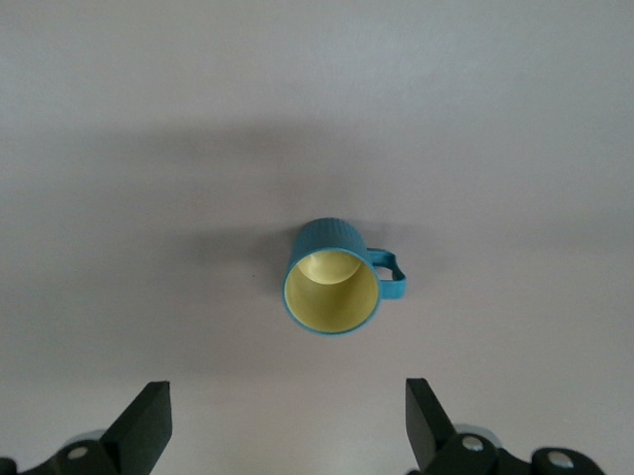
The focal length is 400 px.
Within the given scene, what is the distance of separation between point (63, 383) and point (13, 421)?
96mm

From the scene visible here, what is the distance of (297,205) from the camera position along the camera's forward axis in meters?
0.403

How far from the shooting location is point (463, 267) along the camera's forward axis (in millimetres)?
422

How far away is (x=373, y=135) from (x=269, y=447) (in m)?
0.406

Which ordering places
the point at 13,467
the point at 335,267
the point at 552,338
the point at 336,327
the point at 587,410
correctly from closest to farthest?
1. the point at 13,467
2. the point at 336,327
3. the point at 335,267
4. the point at 552,338
5. the point at 587,410

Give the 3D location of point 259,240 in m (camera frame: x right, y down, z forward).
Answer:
(-0.060, 0.003, 0.416)

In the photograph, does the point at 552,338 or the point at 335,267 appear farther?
the point at 552,338

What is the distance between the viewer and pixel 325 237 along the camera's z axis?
1.125 ft

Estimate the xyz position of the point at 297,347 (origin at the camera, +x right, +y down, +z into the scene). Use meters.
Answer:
(-0.023, 0.127, 0.457)

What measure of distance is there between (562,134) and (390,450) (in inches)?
16.41

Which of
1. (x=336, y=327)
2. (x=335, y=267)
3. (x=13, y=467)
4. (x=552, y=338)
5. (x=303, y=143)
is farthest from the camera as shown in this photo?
(x=552, y=338)

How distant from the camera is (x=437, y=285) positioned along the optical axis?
43.0 cm

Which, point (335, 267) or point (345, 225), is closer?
point (345, 225)

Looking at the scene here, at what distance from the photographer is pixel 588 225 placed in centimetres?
40.6

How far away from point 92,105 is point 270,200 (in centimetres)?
18.9

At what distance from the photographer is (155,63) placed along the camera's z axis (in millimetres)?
361

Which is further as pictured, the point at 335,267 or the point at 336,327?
the point at 335,267

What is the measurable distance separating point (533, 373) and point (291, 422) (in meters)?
0.297

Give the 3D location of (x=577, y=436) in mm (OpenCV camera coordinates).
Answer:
(327, 250, 494)

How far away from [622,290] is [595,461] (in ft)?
0.803

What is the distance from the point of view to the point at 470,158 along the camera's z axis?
0.385 m

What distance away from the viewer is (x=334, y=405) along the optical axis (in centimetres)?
48.4

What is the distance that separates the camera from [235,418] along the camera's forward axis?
1.614ft
